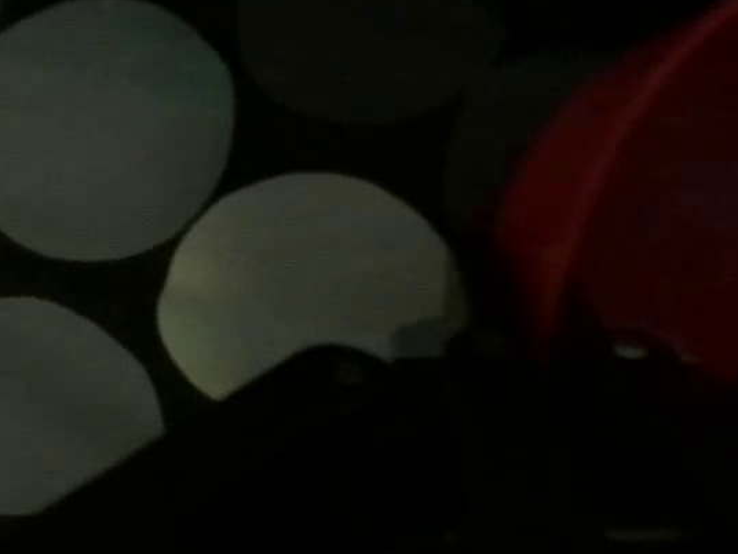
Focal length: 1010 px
depth to the spot at pixel (178, 290) (mm) = 198
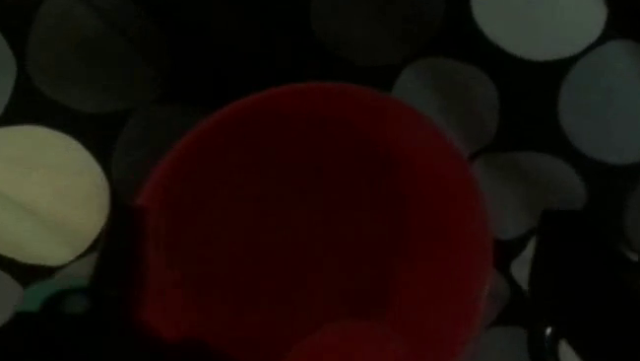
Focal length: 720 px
depth to the spot at pixel (532, 8) (mm) = 258
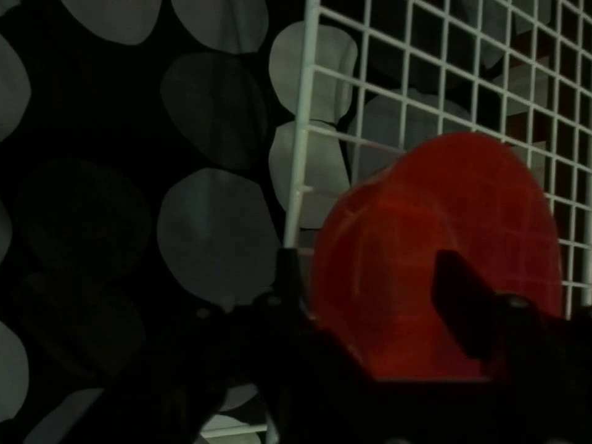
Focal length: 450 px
depth to the spot at pixel (5, 393) (mm) = 249
